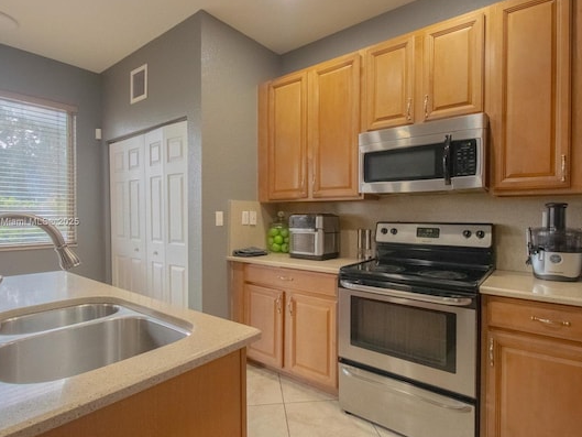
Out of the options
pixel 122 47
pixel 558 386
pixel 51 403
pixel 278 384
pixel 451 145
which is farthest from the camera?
pixel 122 47

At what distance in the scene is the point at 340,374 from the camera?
6.70 feet

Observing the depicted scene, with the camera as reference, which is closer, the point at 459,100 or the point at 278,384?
the point at 459,100

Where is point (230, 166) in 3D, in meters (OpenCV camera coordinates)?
(-0.48, -0.41, 2.69)

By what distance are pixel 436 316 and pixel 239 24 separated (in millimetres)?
2496

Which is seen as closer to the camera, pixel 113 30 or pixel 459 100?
pixel 459 100

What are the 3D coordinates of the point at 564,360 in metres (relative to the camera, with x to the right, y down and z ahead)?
(1.17, 0.61, 1.44)

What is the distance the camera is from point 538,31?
1726mm

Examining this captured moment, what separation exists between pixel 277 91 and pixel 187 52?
74cm

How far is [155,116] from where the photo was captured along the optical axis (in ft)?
9.46

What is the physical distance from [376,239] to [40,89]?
130 inches

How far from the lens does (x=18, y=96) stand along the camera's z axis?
118 inches

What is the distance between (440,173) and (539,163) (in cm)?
46

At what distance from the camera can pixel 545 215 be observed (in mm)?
1851

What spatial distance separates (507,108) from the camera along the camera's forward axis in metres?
1.81

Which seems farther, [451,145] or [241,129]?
[241,129]

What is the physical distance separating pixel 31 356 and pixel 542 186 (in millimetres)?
2279

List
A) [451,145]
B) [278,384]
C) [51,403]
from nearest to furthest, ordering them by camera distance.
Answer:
1. [51,403]
2. [451,145]
3. [278,384]

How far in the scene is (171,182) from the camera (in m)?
2.82

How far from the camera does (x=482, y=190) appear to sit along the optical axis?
2065 millimetres

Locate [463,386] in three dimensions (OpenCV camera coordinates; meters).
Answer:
(0.84, 0.82, 1.63)

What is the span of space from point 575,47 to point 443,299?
1385mm

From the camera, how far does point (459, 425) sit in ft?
5.36
